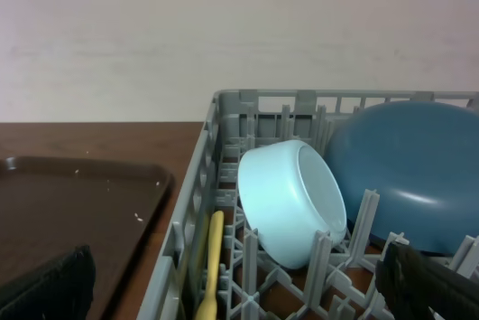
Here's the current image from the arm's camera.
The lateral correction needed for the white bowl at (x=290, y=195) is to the right.
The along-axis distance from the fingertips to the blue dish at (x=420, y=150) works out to 194 mm.
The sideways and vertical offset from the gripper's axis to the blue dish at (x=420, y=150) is 184 mm right and 38 mm down.
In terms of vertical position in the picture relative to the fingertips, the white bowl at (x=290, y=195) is further up.
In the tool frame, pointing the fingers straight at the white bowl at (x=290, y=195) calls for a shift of 43 mm right and 45 mm down.
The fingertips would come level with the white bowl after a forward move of 120 mm.
